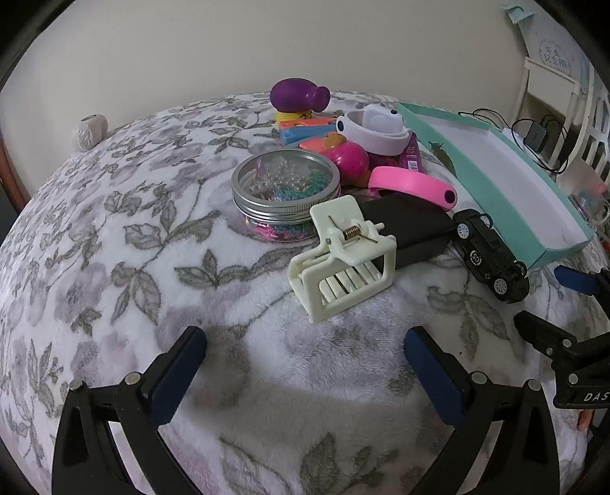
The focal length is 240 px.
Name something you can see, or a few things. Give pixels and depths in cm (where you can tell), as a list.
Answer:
- white wristband (377, 130)
- pink wristband (411, 187): 12.4 cm
- purple toy (297, 95): 21.9 cm
- black box (411, 225): 12.0 cm
- pale textured ball (89, 131)

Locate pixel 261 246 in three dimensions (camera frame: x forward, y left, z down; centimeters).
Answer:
(14.6, 2.7, -1.0)

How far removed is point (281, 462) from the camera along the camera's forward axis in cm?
7.4

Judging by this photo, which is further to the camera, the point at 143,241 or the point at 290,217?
the point at 143,241

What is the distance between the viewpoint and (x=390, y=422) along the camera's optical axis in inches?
3.28

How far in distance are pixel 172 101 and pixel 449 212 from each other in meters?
0.647

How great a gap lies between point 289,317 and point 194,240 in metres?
0.088

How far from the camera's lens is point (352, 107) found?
320mm

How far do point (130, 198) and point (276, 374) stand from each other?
224mm

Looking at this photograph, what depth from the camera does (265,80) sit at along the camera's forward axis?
0.411m

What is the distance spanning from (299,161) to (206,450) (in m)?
0.181

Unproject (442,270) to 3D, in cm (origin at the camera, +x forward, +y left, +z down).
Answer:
(13.4, -9.0, 0.5)

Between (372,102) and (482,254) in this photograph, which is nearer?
(482,254)

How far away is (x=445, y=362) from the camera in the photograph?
0.073 meters

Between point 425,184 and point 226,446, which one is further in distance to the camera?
point 425,184

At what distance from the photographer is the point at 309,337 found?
11.1 cm

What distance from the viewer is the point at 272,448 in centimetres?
7.8

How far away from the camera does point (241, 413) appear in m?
0.088
